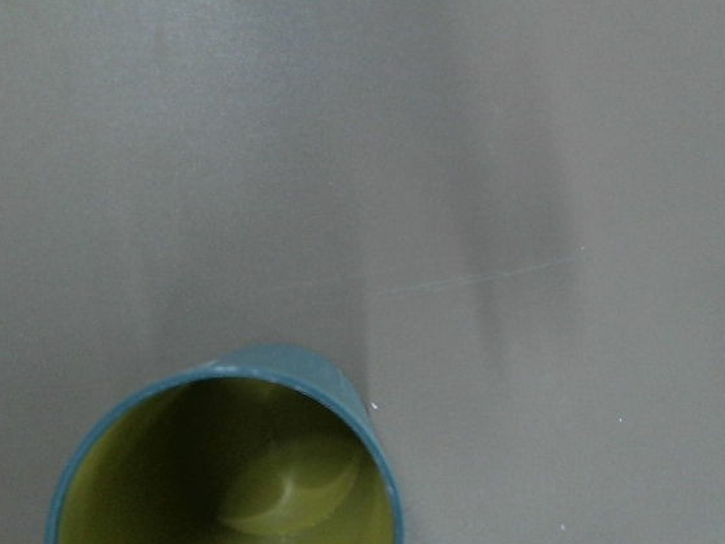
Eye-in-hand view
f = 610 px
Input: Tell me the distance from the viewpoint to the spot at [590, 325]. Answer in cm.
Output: Maybe 24.3 centimeters.
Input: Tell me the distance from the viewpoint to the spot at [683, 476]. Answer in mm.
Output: It's about 244 millimeters away.
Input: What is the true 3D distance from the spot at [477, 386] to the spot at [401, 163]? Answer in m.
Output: Somewhere around 0.093 meters.
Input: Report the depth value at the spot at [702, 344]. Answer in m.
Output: Approximately 0.245 meters.
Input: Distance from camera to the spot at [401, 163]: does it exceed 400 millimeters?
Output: No
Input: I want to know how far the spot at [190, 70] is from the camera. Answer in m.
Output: Depth: 0.237 meters.
